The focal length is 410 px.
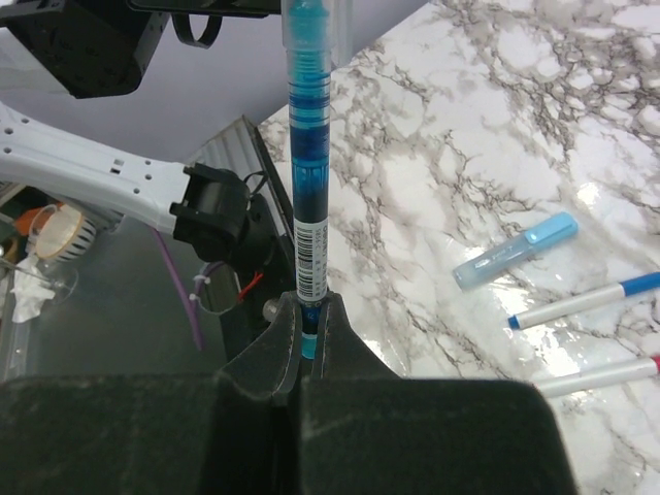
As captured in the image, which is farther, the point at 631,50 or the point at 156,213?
the point at 631,50

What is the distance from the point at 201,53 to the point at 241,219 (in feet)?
1.055

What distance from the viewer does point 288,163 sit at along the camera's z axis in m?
0.595

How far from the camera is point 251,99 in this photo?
0.681 metres

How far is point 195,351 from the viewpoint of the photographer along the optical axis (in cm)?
51.1

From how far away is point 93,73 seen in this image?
0.234 meters

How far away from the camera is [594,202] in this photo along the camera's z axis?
377 millimetres

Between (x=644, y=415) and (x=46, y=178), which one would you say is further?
(x=46, y=178)

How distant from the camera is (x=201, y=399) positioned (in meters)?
0.034

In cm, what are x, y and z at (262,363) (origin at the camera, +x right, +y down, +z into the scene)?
(-1.5, 2.4, 8.4)

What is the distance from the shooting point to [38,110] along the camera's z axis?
0.573m

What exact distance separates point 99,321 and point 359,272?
1.427 feet

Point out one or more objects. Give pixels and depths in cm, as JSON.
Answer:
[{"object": "blue pen", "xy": [308, 195], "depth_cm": 10.6}]

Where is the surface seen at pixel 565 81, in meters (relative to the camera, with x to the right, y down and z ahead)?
(0.261, -0.188, 0.449)

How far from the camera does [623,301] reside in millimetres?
332

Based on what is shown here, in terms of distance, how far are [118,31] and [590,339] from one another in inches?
15.55

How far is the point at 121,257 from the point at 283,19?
2.251ft

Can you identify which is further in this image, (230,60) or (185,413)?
(230,60)
